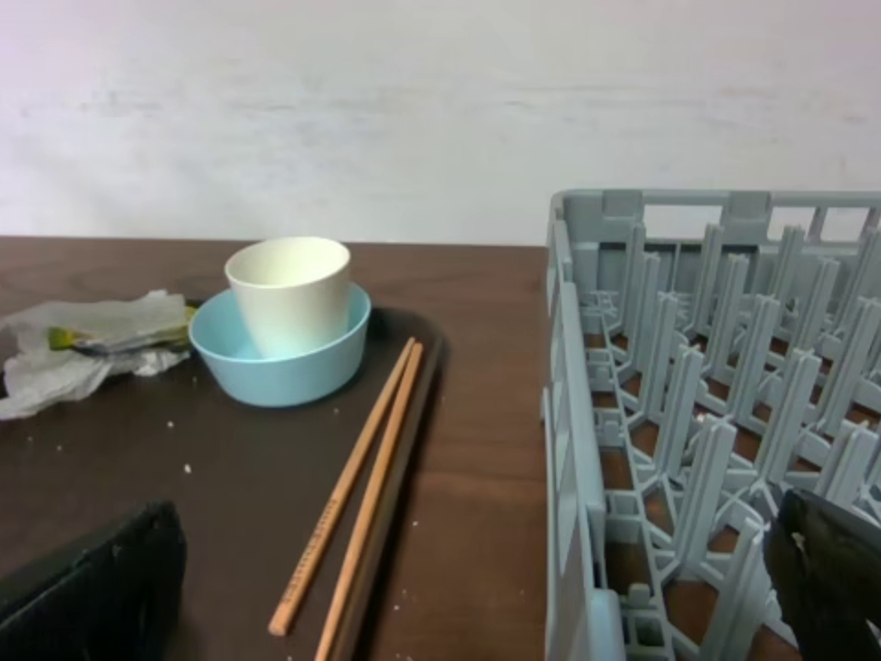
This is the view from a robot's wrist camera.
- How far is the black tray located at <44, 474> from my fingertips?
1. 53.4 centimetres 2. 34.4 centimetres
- 2
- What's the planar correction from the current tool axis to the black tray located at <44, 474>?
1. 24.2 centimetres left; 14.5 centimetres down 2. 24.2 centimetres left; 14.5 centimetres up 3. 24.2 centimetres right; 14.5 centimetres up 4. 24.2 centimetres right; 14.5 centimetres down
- 1
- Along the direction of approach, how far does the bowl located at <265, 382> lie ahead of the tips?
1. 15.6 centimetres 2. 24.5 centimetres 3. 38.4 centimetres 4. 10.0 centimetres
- 2
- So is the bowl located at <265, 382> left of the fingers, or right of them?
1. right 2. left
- 2
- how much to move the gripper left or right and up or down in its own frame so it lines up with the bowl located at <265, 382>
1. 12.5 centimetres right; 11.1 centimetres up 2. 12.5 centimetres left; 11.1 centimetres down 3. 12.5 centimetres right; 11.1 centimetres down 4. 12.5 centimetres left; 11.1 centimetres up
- 2
